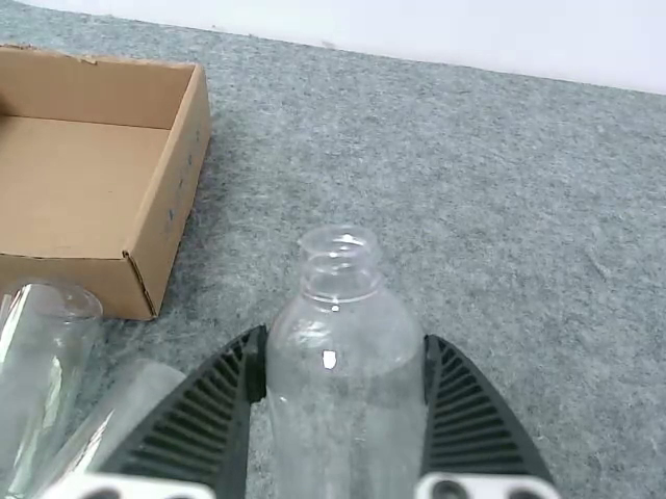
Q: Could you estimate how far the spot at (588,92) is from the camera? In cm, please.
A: 42.5 centimetres.
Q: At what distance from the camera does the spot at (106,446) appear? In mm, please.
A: 202 millimetres.
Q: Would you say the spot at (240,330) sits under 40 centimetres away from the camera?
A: Yes.
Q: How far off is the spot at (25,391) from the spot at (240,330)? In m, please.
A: 0.099 metres.
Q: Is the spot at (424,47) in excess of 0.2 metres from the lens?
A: Yes.
